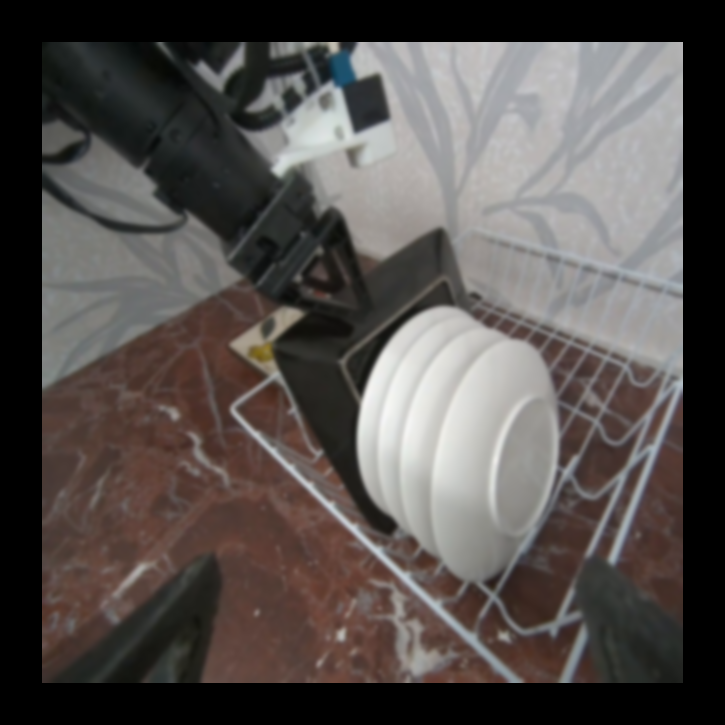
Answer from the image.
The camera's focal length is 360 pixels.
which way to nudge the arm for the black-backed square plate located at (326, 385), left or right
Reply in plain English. Left for the black-backed square plate located at (326, 385).
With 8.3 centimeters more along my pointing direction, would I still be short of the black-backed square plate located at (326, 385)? Yes.
